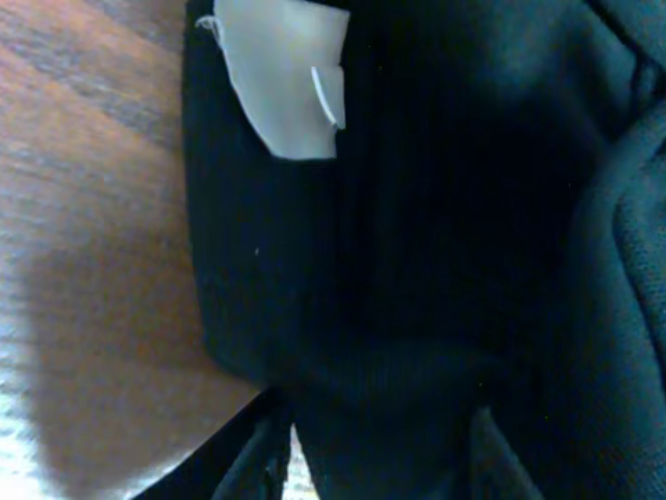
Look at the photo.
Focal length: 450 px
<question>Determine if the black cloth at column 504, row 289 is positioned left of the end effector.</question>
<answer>no</answer>
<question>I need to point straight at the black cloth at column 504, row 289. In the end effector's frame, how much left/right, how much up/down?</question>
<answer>right 29 millimeters, then up 21 millimeters</answer>
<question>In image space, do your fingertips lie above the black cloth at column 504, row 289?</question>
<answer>no</answer>
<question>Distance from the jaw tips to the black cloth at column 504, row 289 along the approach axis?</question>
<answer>14 millimeters</answer>
